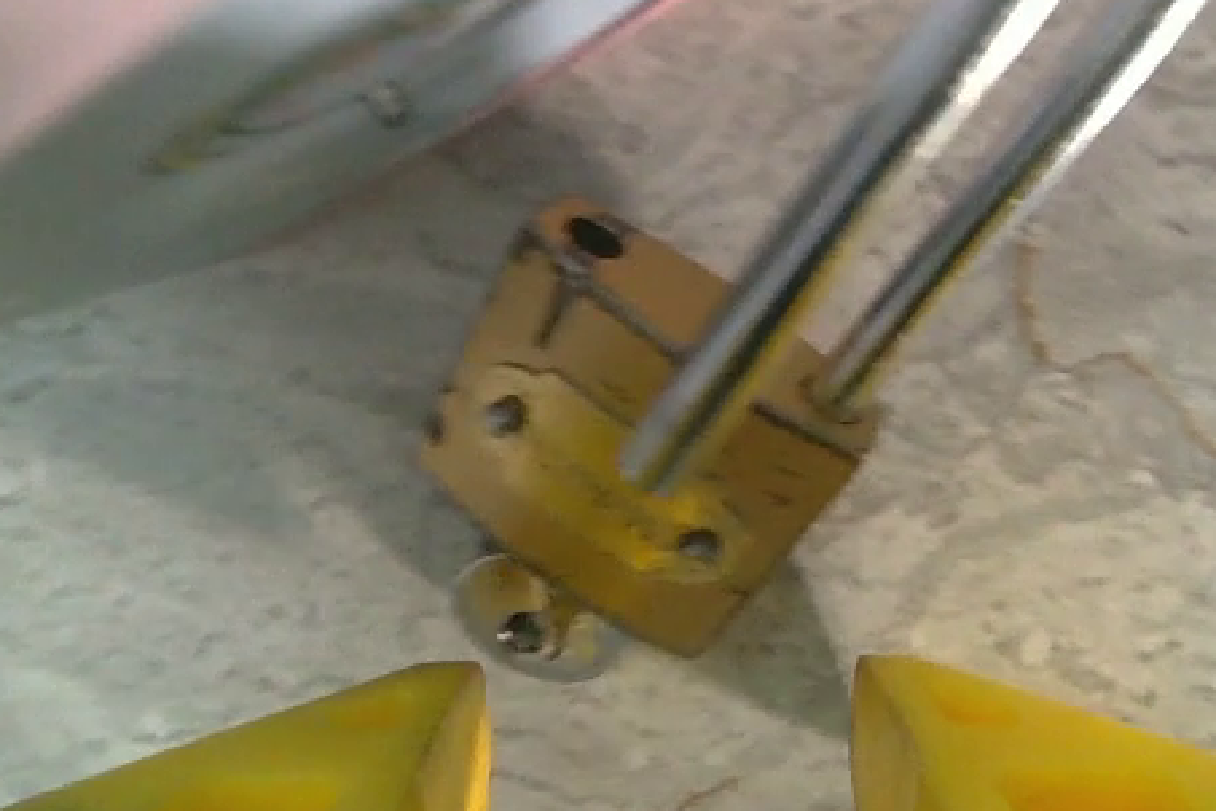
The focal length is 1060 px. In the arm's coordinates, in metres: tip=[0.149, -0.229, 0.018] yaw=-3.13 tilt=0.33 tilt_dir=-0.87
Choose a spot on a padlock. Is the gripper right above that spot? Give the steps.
Padlock: pixel (642, 449)
Spot straight below the gripper: (676, 685)
Error right in the picture ≈ 0.000 m
Error up in the picture ≈ 0.027 m
Picture right, in the arm's axes = (cos(yaw), sin(yaw)) = (cos(-3.13), sin(-3.13)) = (-1.000, -0.012)
Picture up, in the arm's axes = (-sin(yaw), cos(yaw)) = (0.012, -1.000)
Move = error right × picture right + error up × picture up = 0.000 × (-1.000, -0.012) + 0.027 × (0.012, -1.000) = (0.000, -0.027) m
Target = tip + move = (0.149, -0.229) + (0.000, -0.027) = (0.149, -0.256) m
Distance to move = √(0.000² + (-0.027)²) = 0.027 m
Lined up (within 0.02 m)? 0.027 ≥ 0.02, so no
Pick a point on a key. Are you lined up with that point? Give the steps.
Key: pixel (524, 618)
Spot straight below the gripper: (676, 685)
Error right in the picture ≈ -0.013 m
Error up in the picture ≈ 0.007 m
Picture right, in the arm's axes = (cos(yaw), sin(yaw)) = (cos(-3.13), sin(-3.13)) = (-1.000, -0.012)
Picture up, in the arm's axes = (-sin(yaw), cos(yaw)) = (0.012, -1.000)
Move = error right × picture right + error up × picture up = -0.013 × (-1.000, -0.012) + 0.007 × (0.012, -1.000) = (0.013, -0.007) m
Target = tip + move = (0.149, -0.229) + (0.013, -0.007) = (0.162, -0.236) m
Distance to move = √(0.013² + (-0.007)²) = 0.015 m
Lined up (within 0.02 m)? 0.015 < 0.02, so yes
